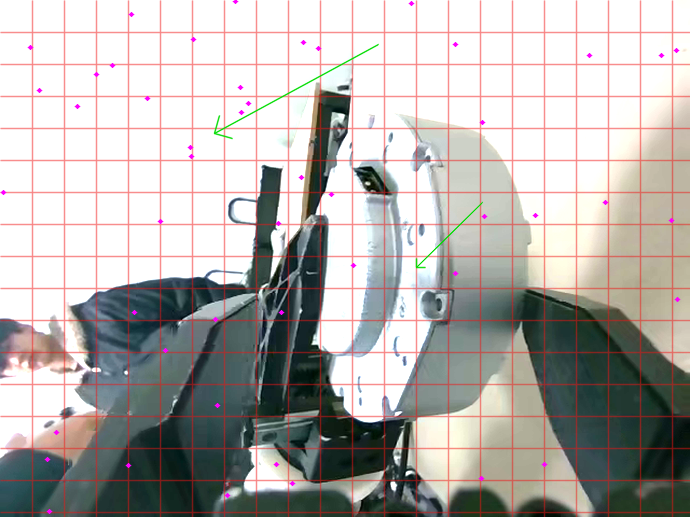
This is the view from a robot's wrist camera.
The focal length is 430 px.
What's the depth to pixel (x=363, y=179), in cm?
10.8 cm.
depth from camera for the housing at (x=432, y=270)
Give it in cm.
8.5 cm.
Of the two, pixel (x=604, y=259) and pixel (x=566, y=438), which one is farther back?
Pixel (x=604, y=259).
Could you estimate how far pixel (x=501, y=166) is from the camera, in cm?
10.2 cm.
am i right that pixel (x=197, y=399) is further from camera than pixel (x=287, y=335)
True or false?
False.
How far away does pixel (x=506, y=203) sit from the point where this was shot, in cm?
9.4 cm.
